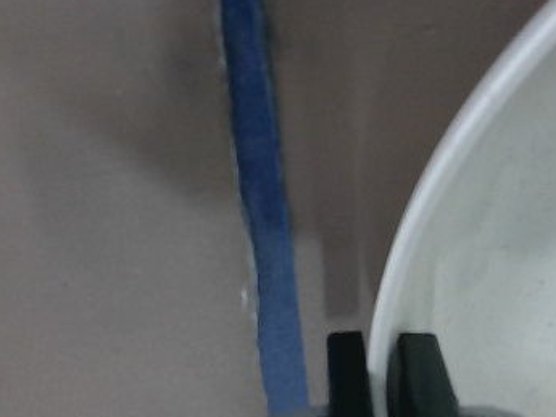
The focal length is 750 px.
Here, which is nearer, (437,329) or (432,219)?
(432,219)

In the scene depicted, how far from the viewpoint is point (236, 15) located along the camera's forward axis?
12.5 centimetres

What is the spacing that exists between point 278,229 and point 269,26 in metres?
0.043

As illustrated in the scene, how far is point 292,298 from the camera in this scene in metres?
0.162

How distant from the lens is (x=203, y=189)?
14.4 centimetres

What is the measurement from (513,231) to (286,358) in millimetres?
58

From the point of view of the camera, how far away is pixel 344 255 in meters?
0.157

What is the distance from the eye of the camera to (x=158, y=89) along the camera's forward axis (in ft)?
0.430

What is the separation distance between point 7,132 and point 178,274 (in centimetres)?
4.3

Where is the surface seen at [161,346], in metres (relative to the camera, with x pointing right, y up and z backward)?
(-0.025, -0.030, -0.166)

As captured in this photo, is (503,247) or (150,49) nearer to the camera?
(150,49)

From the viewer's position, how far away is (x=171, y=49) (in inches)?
5.00

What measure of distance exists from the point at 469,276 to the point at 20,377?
0.099 m

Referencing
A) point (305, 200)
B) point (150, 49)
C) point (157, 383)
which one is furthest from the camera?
point (157, 383)

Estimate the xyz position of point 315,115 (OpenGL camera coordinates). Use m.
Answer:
(0.007, 0.017, -0.137)

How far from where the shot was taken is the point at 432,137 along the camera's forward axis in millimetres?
142

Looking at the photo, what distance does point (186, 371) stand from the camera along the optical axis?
17.1cm

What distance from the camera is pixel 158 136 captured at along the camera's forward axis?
0.447 feet

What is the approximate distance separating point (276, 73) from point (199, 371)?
74mm

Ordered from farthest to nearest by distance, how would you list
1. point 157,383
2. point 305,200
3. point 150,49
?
point 157,383
point 305,200
point 150,49

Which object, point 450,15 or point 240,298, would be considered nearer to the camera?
point 450,15

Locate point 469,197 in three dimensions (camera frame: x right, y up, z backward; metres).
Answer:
(0.038, 0.002, -0.146)

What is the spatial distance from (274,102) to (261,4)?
0.72 inches
